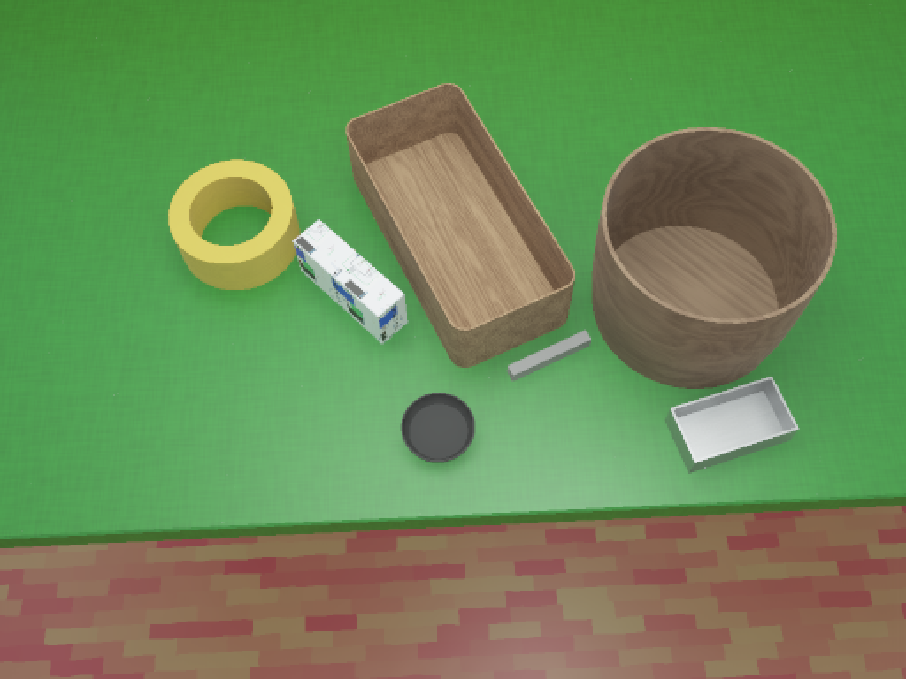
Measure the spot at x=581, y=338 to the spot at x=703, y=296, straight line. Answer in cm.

13

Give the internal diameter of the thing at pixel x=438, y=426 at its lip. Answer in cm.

6

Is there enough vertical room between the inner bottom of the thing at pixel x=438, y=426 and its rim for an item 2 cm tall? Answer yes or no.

no

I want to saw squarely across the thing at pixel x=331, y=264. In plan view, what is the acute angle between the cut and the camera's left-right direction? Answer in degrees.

44

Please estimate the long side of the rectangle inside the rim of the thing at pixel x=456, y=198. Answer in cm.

24

